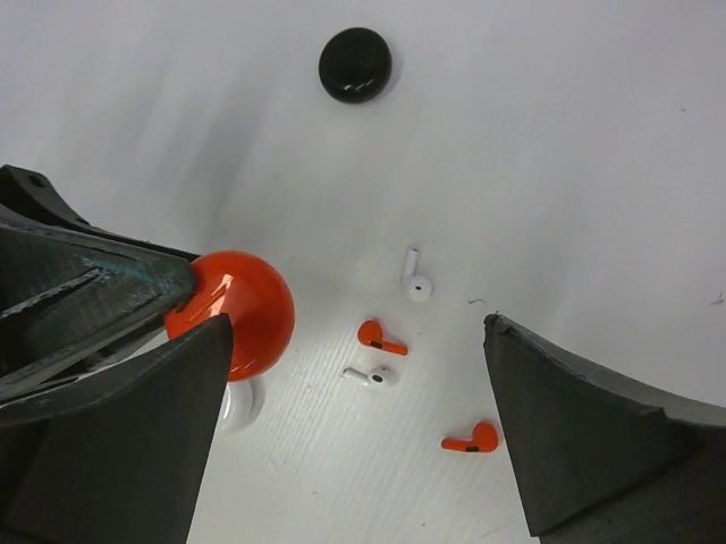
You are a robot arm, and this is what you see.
> Tell me the distance between the surface at (666, 262) and the surface at (673, 122).
Around 79 millimetres
> Between the surface at (520, 383) and the surface at (158, 523), what's closest to the camera?
The surface at (158, 523)
> Which is farther away in this picture, the surface at (90, 377) or the surface at (399, 105)?
The surface at (399, 105)
